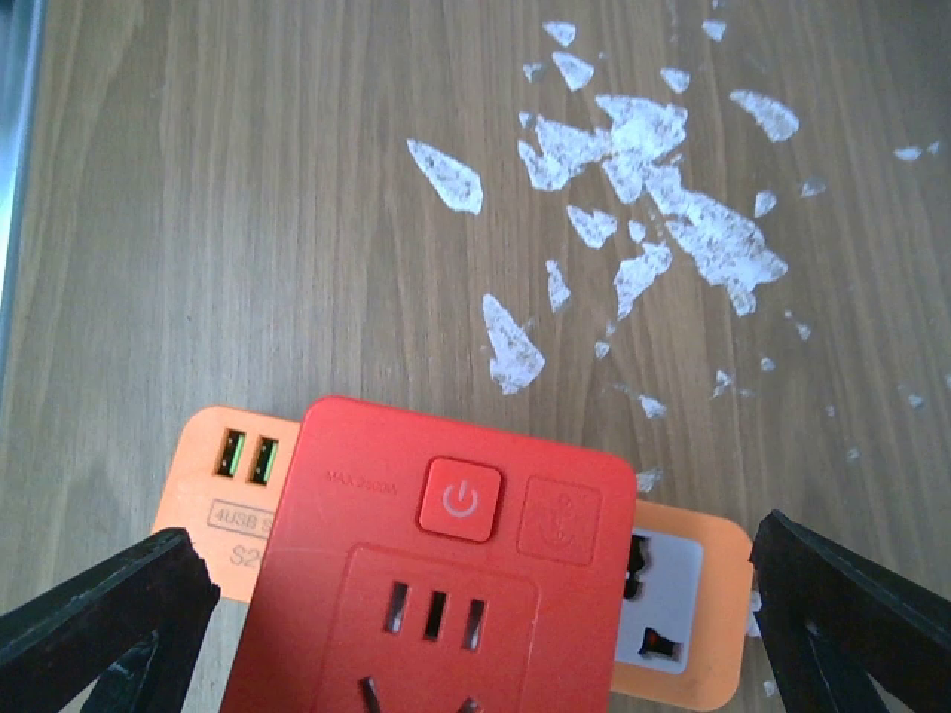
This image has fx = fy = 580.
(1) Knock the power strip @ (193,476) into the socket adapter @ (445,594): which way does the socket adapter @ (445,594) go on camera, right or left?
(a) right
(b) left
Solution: (a)
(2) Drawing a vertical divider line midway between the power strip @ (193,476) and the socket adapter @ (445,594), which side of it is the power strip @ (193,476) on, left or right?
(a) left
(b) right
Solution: (a)
